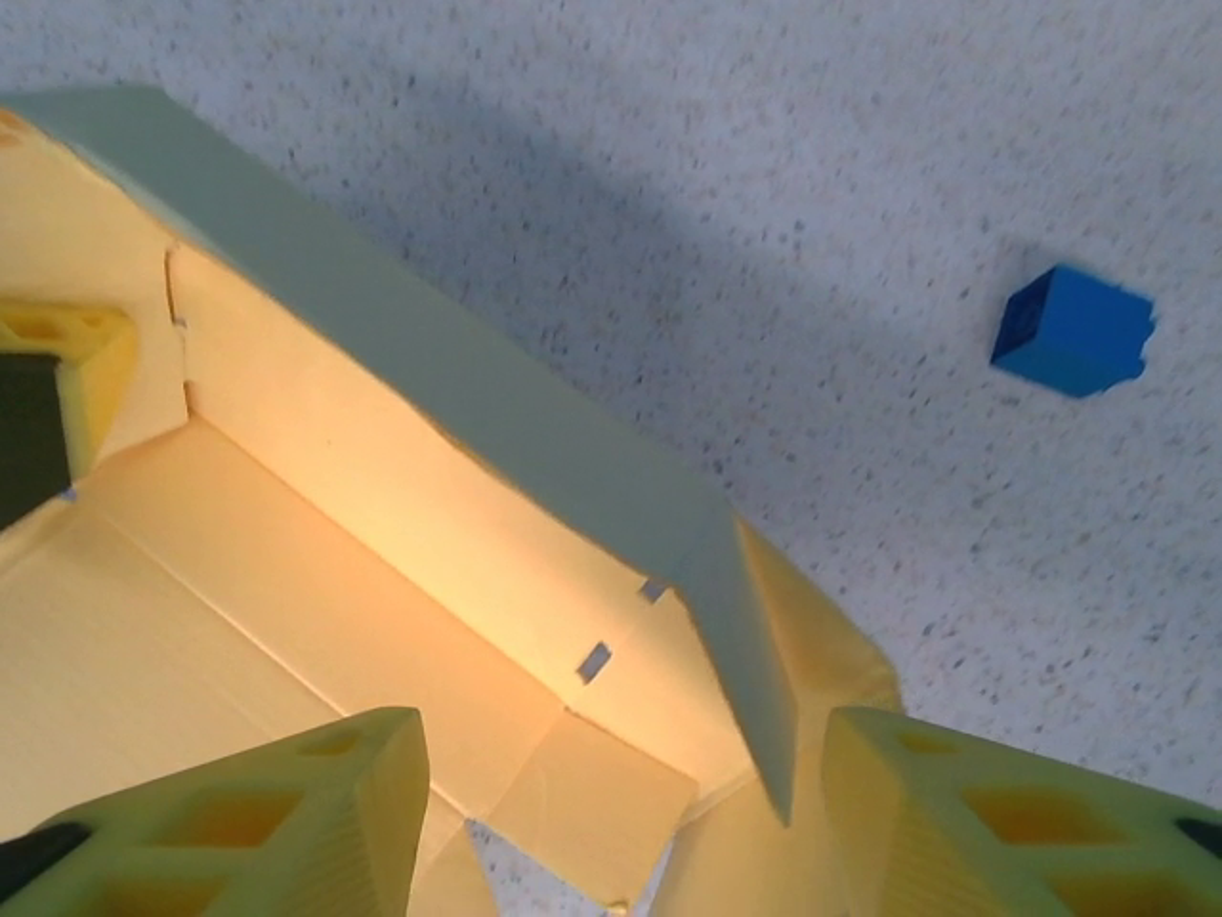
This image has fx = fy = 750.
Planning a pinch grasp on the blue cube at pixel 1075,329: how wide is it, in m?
About 0.05 m, judging by the image.
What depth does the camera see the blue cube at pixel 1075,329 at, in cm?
I'd say 27 cm.
